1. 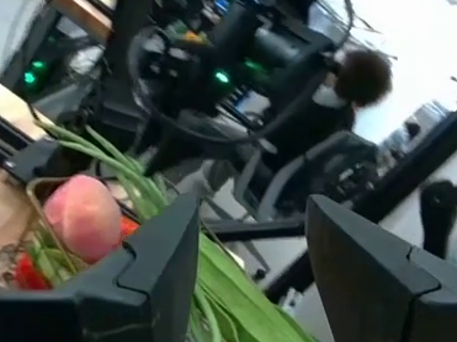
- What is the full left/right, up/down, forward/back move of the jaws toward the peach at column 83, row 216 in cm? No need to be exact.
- 14 centimetres to the left / 13 centimetres down / 22 centimetres forward.
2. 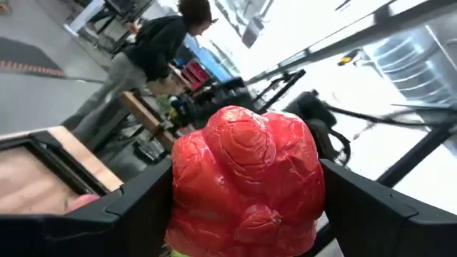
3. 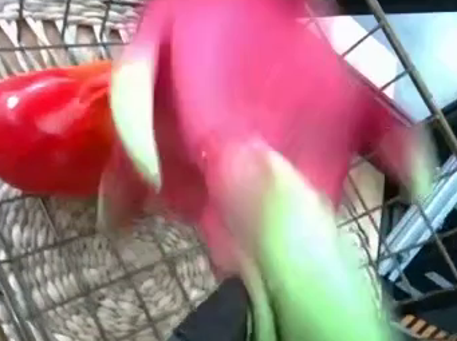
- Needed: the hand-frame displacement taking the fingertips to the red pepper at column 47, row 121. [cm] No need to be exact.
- 9 centimetres to the left / 3 centimetres up / 9 centimetres forward.
